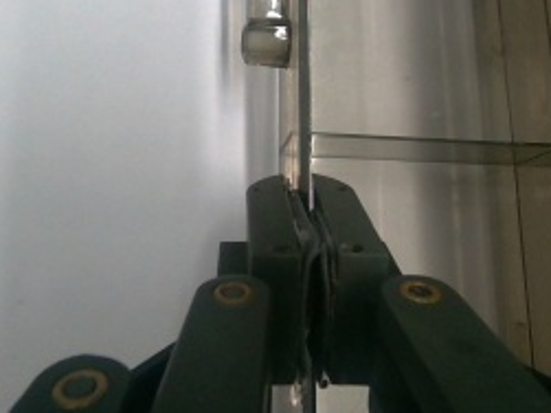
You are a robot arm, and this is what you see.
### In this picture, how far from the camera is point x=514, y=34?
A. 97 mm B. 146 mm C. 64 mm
B

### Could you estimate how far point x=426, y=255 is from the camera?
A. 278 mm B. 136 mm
B

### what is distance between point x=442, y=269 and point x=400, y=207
21 mm

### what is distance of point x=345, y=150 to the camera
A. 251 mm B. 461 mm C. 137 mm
C

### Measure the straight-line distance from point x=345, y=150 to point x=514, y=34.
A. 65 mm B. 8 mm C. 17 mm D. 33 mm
A

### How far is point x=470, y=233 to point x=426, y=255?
15 mm

